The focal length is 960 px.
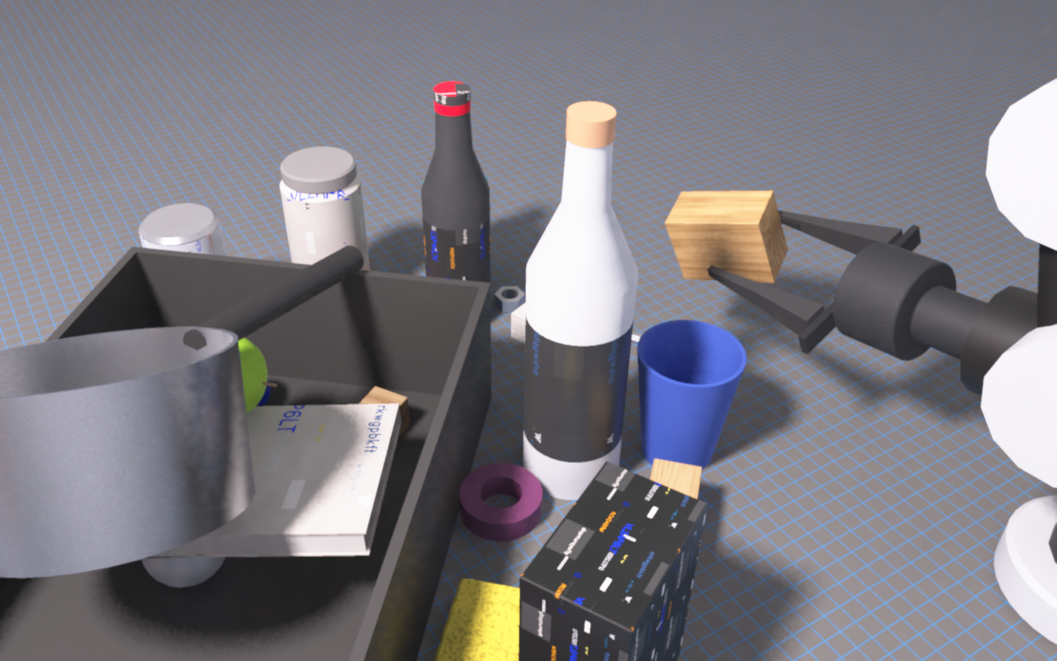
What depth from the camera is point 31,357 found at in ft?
1.982

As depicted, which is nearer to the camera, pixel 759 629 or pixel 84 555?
pixel 84 555

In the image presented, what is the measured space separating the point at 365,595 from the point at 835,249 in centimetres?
63.5

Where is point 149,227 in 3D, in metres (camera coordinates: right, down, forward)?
(-0.320, -0.087, 0.808)

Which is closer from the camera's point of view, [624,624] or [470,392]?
[624,624]

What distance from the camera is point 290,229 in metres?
0.854

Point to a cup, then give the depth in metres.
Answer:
(681, 406), 0.701 metres

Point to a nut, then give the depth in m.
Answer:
(509, 299), 0.920 m

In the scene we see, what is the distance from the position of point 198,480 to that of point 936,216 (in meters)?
0.882

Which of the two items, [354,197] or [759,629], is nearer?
[759,629]

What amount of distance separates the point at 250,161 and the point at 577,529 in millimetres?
815

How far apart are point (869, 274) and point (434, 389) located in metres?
0.365

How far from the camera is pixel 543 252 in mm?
629

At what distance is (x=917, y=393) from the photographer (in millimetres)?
839

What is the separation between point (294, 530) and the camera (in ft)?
1.938

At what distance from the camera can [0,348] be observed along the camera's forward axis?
0.870m

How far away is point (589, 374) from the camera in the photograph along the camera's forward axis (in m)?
0.658

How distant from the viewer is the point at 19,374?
599 millimetres

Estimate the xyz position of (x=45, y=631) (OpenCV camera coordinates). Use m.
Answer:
(-0.317, 0.198, 0.629)
